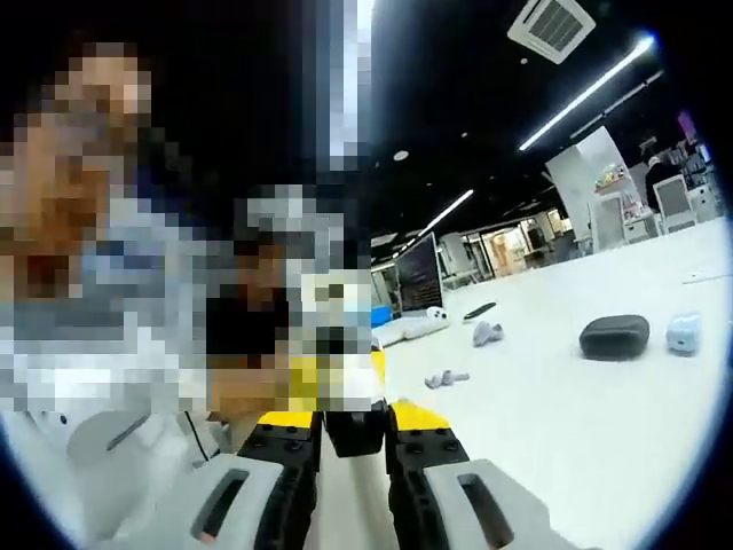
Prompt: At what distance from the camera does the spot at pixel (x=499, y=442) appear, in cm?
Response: 12.8 cm

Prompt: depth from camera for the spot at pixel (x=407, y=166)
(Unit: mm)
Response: 3125 mm

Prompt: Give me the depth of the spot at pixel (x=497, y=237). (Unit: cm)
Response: 456.9 cm

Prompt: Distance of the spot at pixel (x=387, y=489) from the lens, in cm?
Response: 12.5 cm

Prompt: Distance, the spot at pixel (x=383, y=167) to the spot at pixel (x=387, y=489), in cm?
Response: 349.4 cm

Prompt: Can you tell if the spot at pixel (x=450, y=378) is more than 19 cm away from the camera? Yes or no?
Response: Yes

